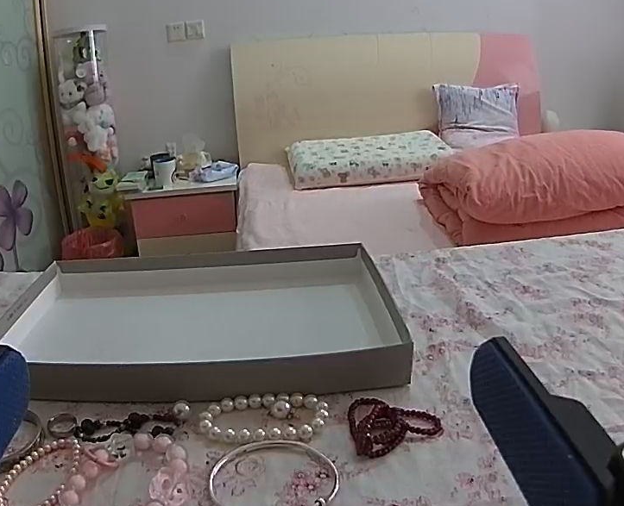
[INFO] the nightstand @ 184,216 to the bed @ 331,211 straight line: 0.71 m.
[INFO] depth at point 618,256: 0.54 m.
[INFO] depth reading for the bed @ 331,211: 1.75 m.
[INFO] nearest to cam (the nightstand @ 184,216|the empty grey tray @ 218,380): The empty grey tray.
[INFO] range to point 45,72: 2.14 m.
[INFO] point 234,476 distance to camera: 0.29 m.
